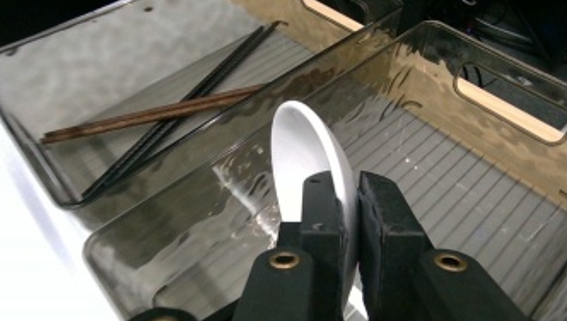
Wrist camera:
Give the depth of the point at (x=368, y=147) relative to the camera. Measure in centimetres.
It's roughly 29cm from the lens.

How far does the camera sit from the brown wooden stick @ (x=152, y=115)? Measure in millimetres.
Looks like 304mm.

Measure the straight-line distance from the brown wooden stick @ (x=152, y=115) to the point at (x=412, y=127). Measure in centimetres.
~21cm

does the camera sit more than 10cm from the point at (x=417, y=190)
yes

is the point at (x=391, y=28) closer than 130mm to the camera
no

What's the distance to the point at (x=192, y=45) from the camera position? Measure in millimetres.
I'd estimate 355mm.

